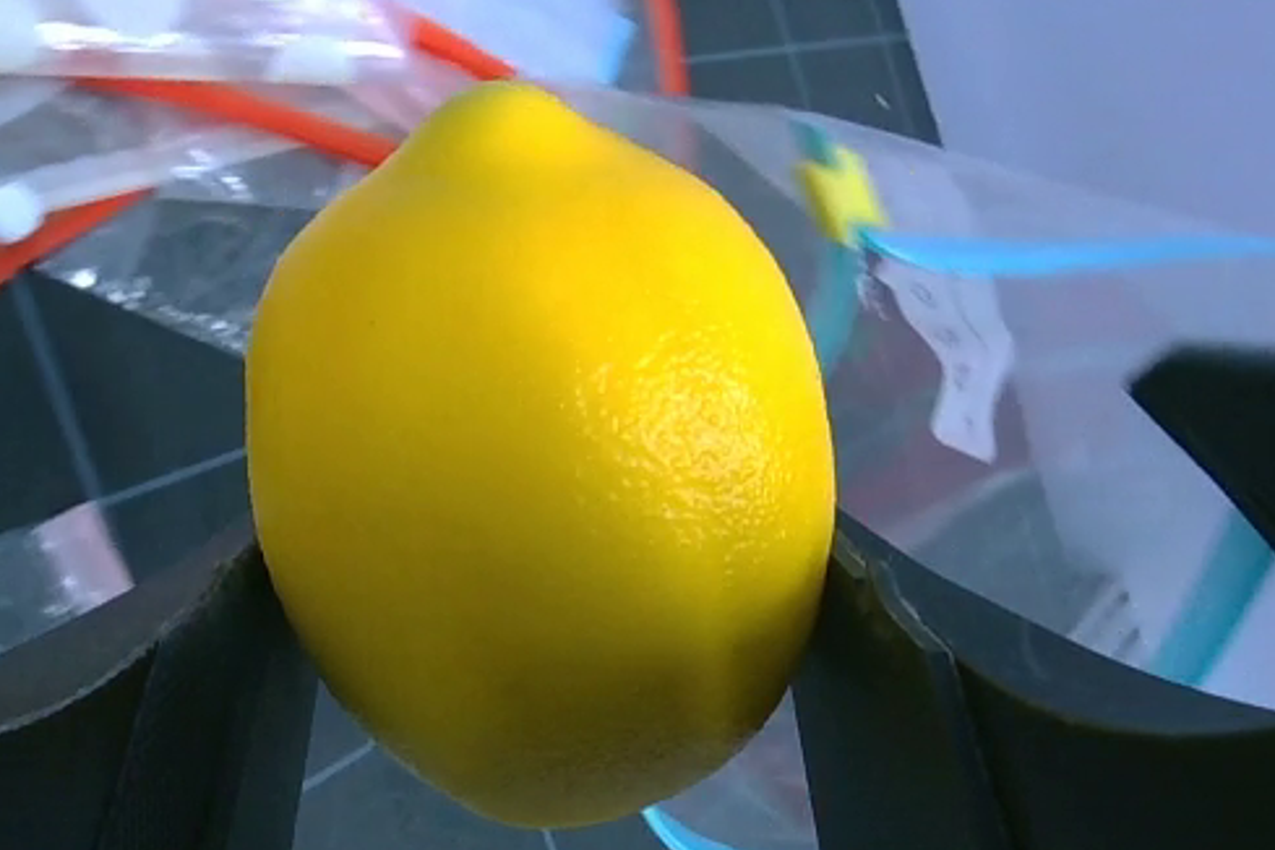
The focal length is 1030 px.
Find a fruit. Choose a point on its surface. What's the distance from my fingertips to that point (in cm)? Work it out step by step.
Where the fingertips would meet: at (555, 514), depth ~ 14.9 cm
Fruit: at (538, 434), depth ~ 8.9 cm
Forward = object depth - fingertip depth = 8.9 - 14.9 = -6.0 cm
Right of the fingertips ~ 0.0 cm
Down from the fingertips ~ -1.4 cm
Straight-line distance = sqrt(forward**2 + right**2 + down**2) = sqrt((-6.0)**2 + 0.0**2 + (-1.4)**2) = 6.2 cm
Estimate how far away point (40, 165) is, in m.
0.295
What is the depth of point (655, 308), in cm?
9.4
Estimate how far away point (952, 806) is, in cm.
8.1
